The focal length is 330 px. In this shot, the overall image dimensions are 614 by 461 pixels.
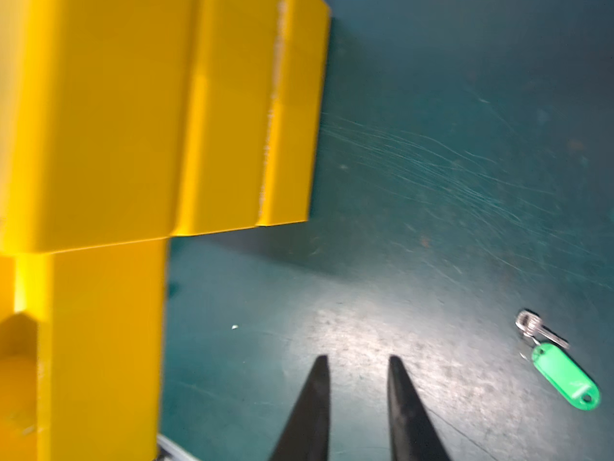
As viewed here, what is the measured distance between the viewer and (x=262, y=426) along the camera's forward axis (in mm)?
375

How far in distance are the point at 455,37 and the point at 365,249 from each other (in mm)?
192

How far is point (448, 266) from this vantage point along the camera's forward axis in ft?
0.875

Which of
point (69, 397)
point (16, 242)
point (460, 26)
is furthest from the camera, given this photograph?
point (460, 26)

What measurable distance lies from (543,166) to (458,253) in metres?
0.091

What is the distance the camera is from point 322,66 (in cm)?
31.3

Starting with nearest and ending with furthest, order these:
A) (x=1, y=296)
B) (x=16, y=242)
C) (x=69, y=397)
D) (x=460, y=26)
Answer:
1. (x=16, y=242)
2. (x=69, y=397)
3. (x=460, y=26)
4. (x=1, y=296)

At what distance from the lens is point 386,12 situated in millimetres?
284

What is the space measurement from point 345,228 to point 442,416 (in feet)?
0.561

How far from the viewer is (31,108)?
0.467 ft

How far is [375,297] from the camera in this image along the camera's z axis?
0.302 metres

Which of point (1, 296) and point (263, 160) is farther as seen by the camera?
point (1, 296)

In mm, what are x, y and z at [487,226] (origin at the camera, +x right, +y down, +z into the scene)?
(148, -3, 249)

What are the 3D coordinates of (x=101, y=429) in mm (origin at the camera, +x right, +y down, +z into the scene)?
(-105, 96, 197)

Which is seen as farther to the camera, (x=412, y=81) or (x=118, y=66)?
(x=412, y=81)

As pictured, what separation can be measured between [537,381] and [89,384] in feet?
0.951

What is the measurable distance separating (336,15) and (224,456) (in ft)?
1.514

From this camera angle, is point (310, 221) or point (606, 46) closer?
point (606, 46)

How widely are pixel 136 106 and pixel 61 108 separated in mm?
32

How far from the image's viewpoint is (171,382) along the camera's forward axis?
448 mm

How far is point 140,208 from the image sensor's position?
18.5cm

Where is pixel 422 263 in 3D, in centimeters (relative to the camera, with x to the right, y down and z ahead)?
(10.3, 2.6, 27.8)

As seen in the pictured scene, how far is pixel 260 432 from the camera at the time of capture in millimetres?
377
